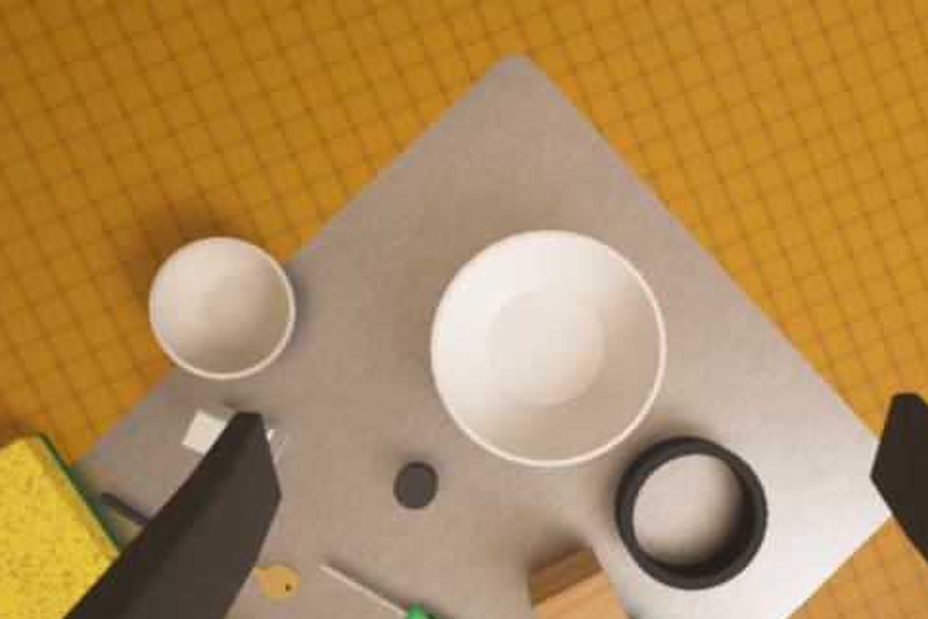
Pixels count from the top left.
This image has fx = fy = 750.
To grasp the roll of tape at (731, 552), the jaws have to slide right.
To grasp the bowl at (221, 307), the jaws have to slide left.
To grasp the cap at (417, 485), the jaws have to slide left.
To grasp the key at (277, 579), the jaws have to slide left.
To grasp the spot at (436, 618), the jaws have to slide left.
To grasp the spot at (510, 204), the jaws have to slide left.
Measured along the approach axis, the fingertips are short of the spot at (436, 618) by 0.212 meters.
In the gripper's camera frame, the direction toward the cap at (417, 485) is down.
